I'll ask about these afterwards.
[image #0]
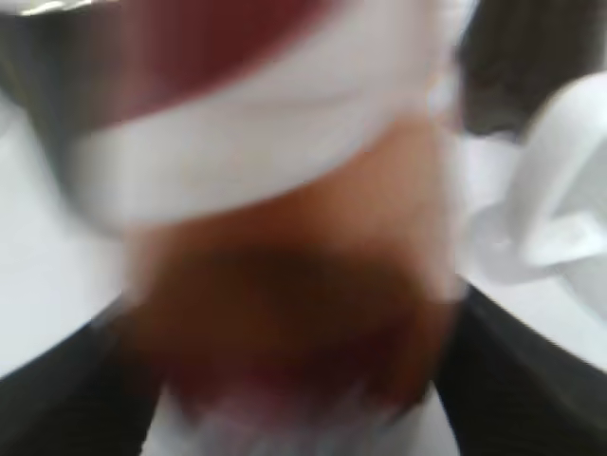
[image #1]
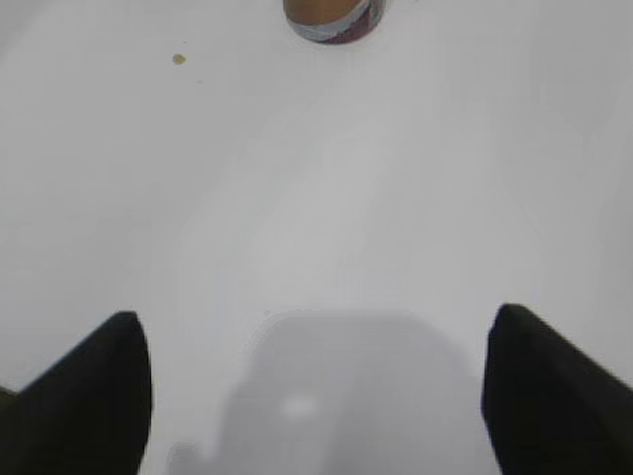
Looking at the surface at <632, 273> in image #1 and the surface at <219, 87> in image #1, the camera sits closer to the surface at <632, 273> in image #1.
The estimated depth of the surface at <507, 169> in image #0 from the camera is 21.0 cm.
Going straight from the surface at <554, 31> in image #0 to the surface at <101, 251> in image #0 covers 19.6 cm.
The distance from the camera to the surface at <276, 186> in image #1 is 35.2 cm.
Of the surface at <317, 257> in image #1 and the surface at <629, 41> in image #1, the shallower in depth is the surface at <317, 257> in image #1.
